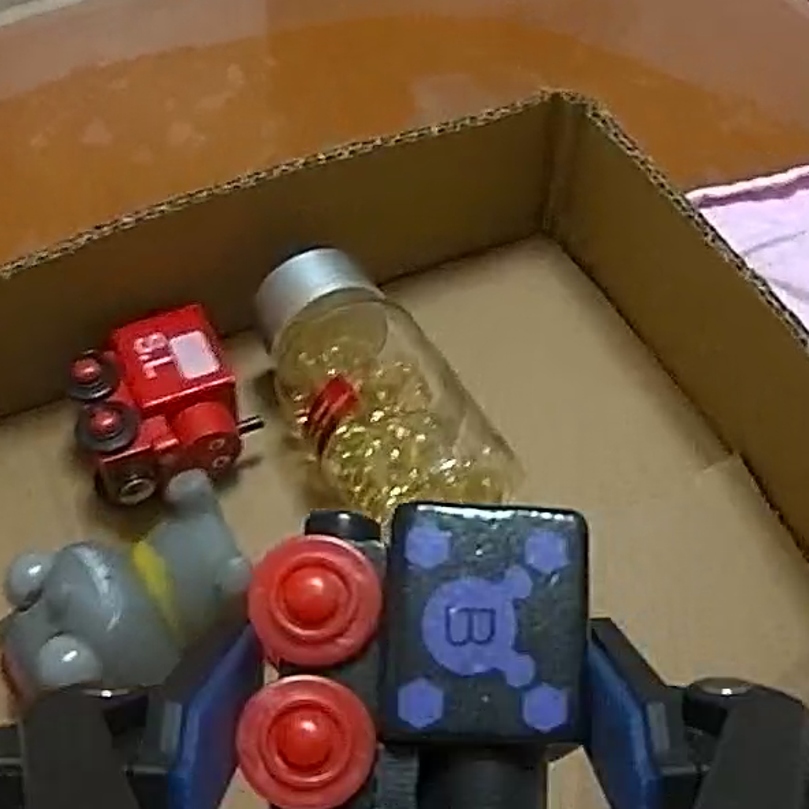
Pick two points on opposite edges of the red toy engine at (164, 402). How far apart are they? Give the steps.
Actual size ≈ 4.9 cm
Opposite edges: (75, 436), (235, 377)
Size in the image = √((235 − 75)² + (436 − 377)²) = 171 px
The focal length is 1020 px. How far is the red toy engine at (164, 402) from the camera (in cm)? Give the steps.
Distance from the camera = focal length × actual size ÷ size in the image = 1020 × 4.9 ÷ 171 = 29.2 cm
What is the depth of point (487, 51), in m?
0.462
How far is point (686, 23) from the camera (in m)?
0.489
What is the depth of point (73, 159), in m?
0.406
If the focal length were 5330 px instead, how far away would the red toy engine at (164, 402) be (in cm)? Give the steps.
Distance from the camera = focal length × actual size ÷ size in the image = 5330 × 4.9 ÷ 171 = 152.7 cm
